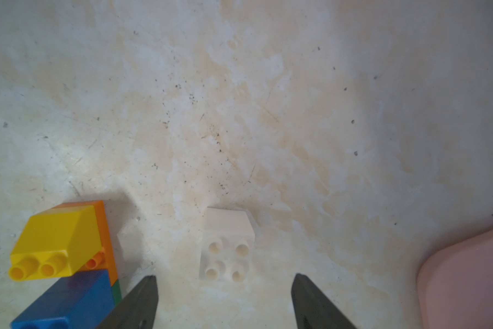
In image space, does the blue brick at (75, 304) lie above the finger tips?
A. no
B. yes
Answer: A. no
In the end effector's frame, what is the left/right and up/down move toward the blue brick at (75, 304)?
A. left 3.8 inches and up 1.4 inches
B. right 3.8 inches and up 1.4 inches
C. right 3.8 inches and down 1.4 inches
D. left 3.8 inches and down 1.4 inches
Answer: D. left 3.8 inches and down 1.4 inches
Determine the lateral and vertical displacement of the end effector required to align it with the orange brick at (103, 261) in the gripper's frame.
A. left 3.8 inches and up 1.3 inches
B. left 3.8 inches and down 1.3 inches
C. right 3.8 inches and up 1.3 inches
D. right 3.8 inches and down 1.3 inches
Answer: B. left 3.8 inches and down 1.3 inches
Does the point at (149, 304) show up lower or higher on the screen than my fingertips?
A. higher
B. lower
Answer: B. lower
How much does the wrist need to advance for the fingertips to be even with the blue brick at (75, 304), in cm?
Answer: 0.7 centimeters
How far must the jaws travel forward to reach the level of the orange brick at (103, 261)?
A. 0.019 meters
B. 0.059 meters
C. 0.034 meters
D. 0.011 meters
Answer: C. 0.034 meters
